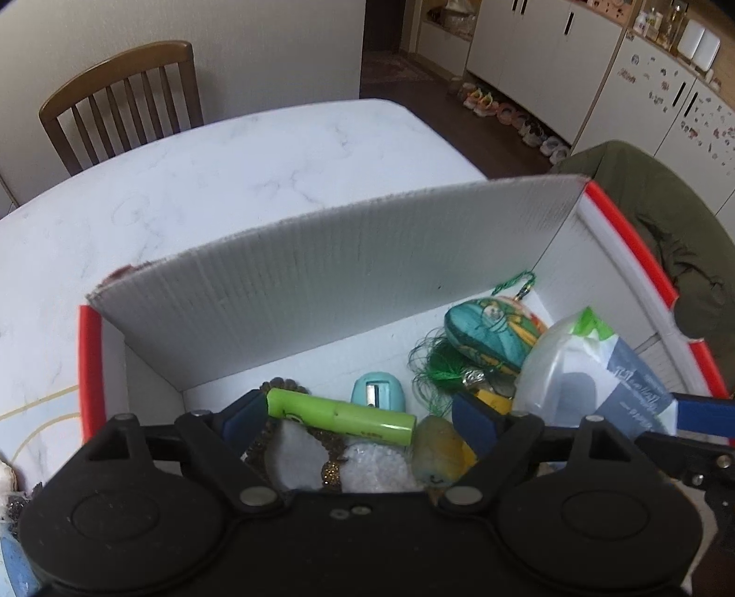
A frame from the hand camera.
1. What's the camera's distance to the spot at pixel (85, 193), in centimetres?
29.1 cm
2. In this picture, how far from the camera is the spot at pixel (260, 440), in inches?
7.0 in
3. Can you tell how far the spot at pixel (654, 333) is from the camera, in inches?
6.0 in
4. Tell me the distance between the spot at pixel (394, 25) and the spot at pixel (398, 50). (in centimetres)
25.6 cm
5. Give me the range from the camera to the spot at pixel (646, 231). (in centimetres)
44.2 cm
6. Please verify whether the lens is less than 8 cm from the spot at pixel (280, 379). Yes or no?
no
